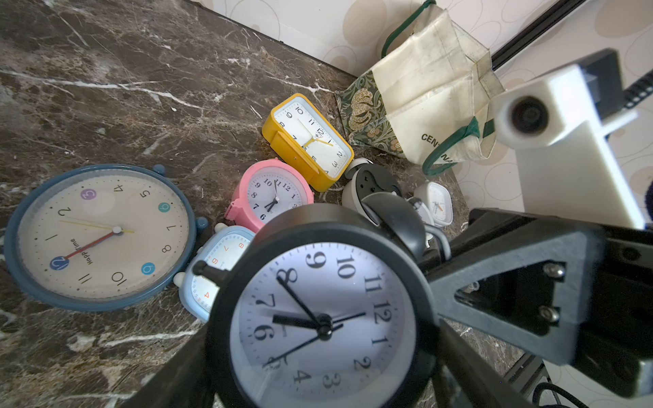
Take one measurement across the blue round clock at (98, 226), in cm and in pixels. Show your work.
Actual size: about 12.2 cm
Endpoints: (89, 166), (111, 310)
Apparent size = sqrt((111 - 89)^2 + (310 - 166)^2) = 146 px
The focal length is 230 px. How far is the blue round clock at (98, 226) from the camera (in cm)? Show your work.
Depth = focal length * actual size / apparent size = 230 * 12.2 / 146 = 19.2 cm
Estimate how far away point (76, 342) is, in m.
0.190
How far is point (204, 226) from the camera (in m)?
0.246
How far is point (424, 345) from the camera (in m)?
0.082
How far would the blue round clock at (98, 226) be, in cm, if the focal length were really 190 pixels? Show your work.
Depth = focal length * actual size / apparent size = 190 * 12.2 / 146 = 15.9 cm
